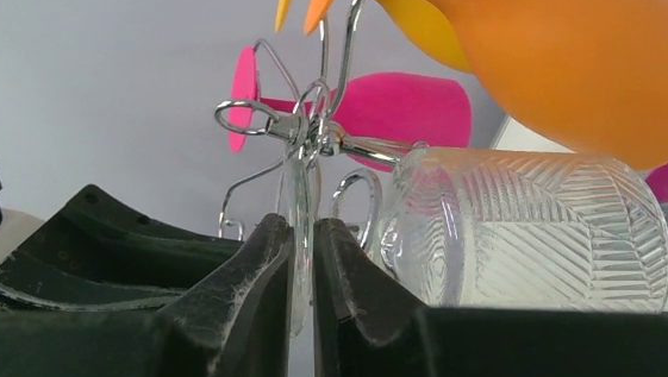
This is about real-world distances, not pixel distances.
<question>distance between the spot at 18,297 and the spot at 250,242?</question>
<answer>Somewhere around 17.1cm.</answer>
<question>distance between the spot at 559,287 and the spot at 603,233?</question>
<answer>Somewhere around 2.2cm.</answer>
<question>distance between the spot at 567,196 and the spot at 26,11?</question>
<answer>Somewhere around 51.5cm.</answer>
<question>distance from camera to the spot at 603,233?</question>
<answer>Looks like 16.2cm.</answer>
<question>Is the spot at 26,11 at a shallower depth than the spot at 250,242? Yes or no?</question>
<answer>No.</answer>
